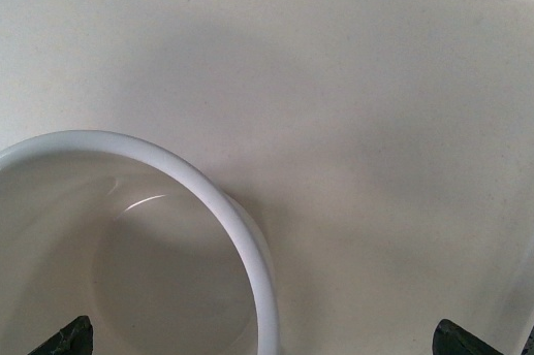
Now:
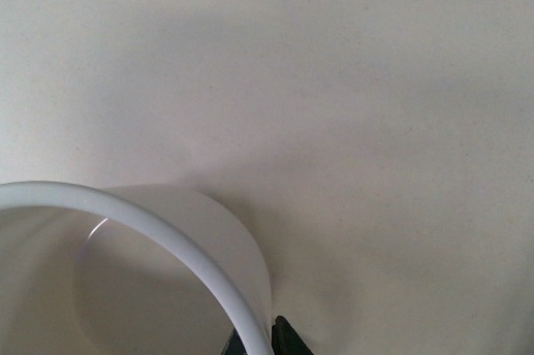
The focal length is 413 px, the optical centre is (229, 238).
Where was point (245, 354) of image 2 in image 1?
on the gripper
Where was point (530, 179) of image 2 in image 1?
[491, 200]
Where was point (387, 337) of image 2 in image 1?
[358, 342]
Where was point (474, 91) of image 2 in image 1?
[443, 118]
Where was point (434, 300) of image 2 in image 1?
[402, 308]
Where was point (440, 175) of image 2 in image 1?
[410, 193]
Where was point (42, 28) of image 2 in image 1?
[54, 43]
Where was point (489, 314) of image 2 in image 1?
[452, 323]
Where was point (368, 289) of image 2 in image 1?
[341, 295]
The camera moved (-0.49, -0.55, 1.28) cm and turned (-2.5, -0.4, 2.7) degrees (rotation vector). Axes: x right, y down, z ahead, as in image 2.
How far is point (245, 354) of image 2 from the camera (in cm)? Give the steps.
Same point in image 1: it moves with the camera, so can't triangulate
Depth ≈ 8.2 cm
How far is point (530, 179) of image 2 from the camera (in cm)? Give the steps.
Same point in image 1: (491, 200)
Lens distortion: small
Without the rotation = (491, 200) rotated by (2.5, 0.4, -2.7) degrees = (494, 169)
Disparity in x = 494 - 530 = -36 px
Pixels from centre = 494 - 229 = 265 px
Depth = (focal length * move right - pixels from centre * move ahead) / disparity = (413 * (-0.49) - 265 * 1.28) / (-36) = (-202.37 - 339.2) / (-36) = -541.57 / (-36) = 15.0 cm
